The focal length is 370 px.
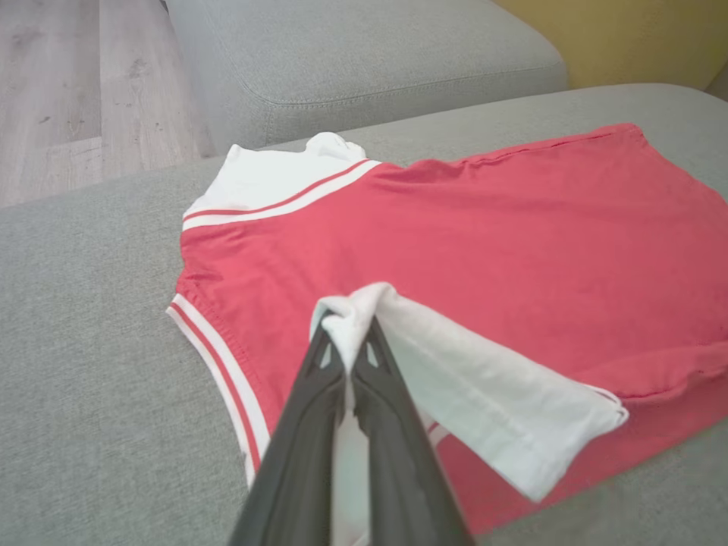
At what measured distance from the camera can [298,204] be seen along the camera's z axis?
10.60 inches

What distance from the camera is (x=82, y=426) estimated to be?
16.8cm

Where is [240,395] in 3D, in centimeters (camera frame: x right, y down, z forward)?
(-6.3, 6.2, 18.2)

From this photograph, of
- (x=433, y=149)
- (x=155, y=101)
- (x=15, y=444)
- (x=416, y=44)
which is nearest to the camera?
(x=15, y=444)

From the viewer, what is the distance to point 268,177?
0.295 m

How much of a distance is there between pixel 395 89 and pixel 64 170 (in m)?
0.835

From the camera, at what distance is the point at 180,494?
0.155 m

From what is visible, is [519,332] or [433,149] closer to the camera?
[519,332]

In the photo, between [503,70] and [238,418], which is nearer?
[238,418]

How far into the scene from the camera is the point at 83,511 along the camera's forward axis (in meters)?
0.147

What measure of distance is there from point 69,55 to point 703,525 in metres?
1.791

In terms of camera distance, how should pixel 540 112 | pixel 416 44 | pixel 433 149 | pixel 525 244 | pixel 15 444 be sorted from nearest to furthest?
pixel 15 444
pixel 525 244
pixel 433 149
pixel 540 112
pixel 416 44

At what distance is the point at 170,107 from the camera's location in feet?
3.433

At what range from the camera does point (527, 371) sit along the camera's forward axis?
0.122 m

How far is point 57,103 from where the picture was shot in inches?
40.16

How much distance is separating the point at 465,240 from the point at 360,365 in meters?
0.195

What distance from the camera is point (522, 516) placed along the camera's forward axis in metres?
0.164

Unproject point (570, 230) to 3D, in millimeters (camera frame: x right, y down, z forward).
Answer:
(149, -30, 273)

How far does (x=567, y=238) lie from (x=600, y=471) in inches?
6.02

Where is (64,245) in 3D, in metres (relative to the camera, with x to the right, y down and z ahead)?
(-0.206, -0.019, 0.242)

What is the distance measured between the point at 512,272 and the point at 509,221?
0.157 ft

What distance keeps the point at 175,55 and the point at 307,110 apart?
43.31 inches

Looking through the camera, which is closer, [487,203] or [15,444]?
[15,444]
